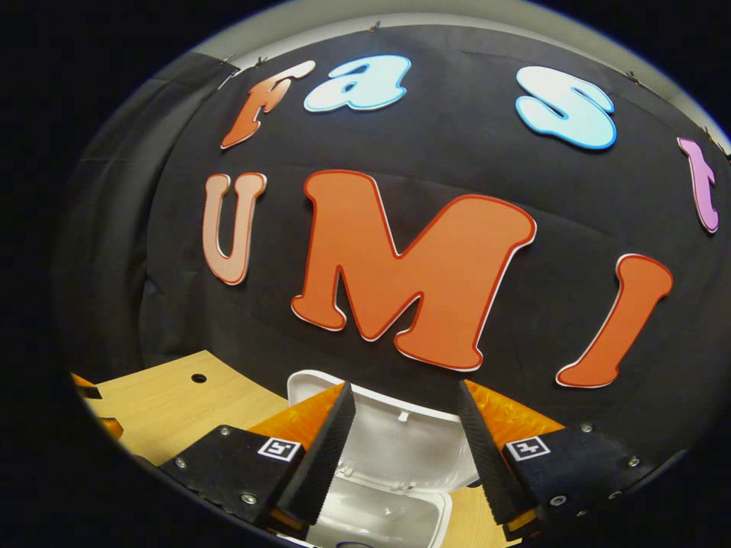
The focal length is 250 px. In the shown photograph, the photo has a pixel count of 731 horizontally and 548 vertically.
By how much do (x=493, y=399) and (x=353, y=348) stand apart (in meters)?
0.313

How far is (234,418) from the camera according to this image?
18.48 inches

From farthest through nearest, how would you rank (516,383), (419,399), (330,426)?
1. (419,399)
2. (516,383)
3. (330,426)

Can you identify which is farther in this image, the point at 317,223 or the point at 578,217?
the point at 317,223

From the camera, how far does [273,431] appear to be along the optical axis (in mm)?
82

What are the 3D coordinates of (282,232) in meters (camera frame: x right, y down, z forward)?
(-0.148, -0.082, 0.404)

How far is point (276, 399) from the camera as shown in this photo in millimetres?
604

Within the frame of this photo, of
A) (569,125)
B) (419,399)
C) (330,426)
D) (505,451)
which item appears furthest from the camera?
(419,399)

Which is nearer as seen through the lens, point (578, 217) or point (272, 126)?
point (578, 217)

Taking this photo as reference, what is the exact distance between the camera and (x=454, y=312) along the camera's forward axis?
1.000ft

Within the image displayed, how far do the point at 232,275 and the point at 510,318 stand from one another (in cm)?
55.1

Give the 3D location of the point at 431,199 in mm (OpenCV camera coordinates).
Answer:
(82, -111, 292)

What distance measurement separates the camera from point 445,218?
0.287 meters

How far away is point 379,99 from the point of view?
0.962 feet

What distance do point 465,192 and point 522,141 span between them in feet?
0.402

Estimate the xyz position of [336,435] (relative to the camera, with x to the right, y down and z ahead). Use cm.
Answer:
(-1.9, 9.1, 9.6)

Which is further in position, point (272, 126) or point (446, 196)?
point (272, 126)

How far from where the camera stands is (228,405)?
0.517 metres

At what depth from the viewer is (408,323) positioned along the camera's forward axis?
0.335 meters

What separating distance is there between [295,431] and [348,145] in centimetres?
38.6

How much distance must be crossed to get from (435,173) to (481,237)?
11.2 centimetres

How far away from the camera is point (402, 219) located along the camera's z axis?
312 millimetres

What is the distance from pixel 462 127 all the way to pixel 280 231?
0.344 metres
